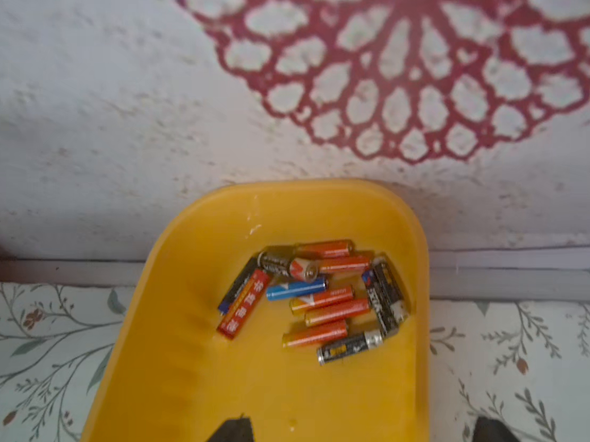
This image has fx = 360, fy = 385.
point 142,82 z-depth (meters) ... 0.18
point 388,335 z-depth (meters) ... 0.22
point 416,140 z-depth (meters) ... 0.17
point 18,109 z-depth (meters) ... 0.22
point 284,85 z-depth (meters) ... 0.17
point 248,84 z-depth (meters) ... 0.17
